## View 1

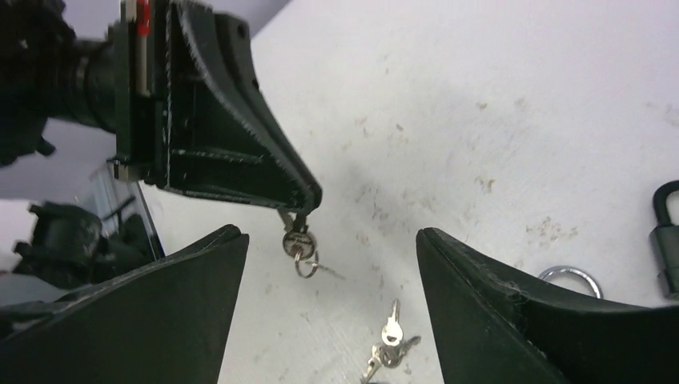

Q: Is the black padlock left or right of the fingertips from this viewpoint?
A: Right.
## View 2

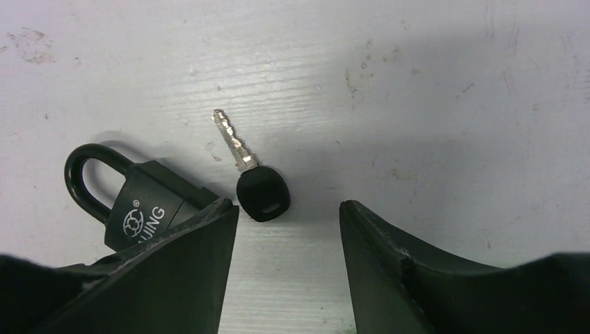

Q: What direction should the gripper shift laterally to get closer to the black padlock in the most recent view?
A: Left.
